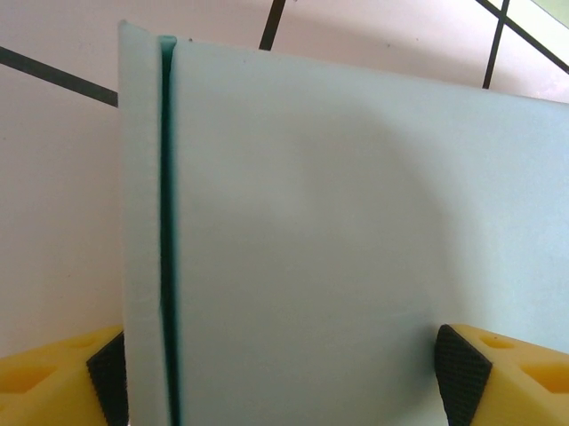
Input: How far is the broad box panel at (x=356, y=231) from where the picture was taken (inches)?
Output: 3.5 in.
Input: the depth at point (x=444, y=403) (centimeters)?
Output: 8.9 cm.
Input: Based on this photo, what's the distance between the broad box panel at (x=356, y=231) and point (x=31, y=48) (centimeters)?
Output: 9.5 cm.
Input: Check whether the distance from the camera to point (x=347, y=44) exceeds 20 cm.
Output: No.
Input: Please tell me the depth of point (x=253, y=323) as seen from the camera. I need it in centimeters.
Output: 7.7 cm.
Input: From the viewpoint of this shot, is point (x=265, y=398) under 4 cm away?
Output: No.
